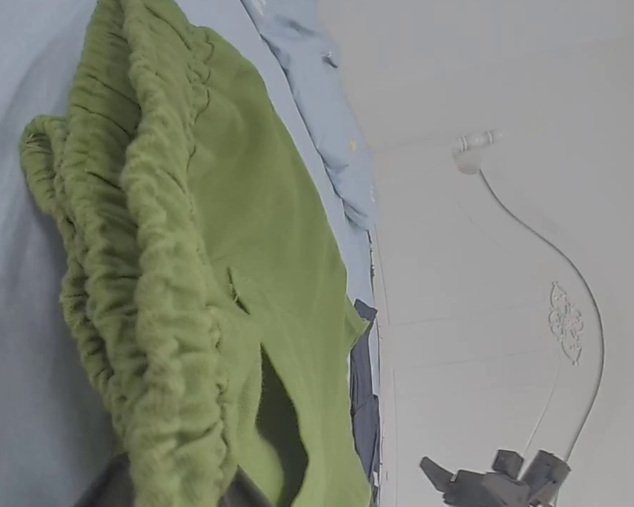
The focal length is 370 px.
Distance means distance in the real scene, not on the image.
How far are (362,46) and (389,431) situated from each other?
4.868ft

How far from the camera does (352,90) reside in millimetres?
1757

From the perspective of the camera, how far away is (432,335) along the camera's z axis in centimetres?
110.0

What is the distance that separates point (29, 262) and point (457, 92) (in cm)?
184.7

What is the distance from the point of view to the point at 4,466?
0.186ft

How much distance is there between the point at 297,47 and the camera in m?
0.518

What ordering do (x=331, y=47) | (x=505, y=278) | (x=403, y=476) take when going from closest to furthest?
(x=331, y=47) < (x=403, y=476) < (x=505, y=278)

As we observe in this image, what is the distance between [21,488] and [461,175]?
144.1 centimetres

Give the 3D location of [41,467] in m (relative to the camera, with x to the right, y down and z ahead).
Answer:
(-0.065, 0.057, 0.067)

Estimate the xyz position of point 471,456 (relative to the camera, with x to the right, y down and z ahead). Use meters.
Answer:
(0.432, 0.503, 0.915)

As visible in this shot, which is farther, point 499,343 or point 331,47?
point 499,343

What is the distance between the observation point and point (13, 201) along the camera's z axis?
0.073 metres

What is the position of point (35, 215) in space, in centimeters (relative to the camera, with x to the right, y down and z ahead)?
(-7.5, -1.2, 8.1)

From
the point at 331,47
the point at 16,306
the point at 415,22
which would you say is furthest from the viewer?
the point at 415,22

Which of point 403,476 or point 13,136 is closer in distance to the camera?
point 13,136

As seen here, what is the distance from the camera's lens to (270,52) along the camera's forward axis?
480mm

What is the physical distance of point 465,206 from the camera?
127.2cm

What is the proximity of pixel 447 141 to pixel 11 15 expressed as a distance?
1524mm

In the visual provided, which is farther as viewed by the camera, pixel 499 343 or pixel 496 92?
pixel 496 92

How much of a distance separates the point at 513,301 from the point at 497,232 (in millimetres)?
228

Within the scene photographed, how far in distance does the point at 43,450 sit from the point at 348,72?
1.834m

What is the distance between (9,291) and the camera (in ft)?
0.225

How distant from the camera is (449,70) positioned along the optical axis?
68.00 inches
